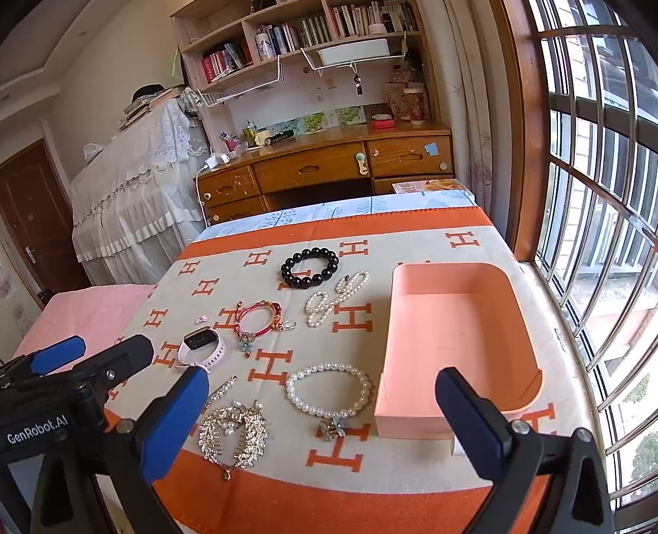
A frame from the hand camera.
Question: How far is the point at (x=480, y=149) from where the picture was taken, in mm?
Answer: 835 mm

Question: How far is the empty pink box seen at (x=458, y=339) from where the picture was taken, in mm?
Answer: 247 mm

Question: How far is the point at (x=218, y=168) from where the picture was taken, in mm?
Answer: 1165 mm

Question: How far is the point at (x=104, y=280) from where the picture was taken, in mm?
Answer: 1626 mm

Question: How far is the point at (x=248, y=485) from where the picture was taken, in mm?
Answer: 167 mm

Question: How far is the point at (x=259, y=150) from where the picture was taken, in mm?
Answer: 1251 mm

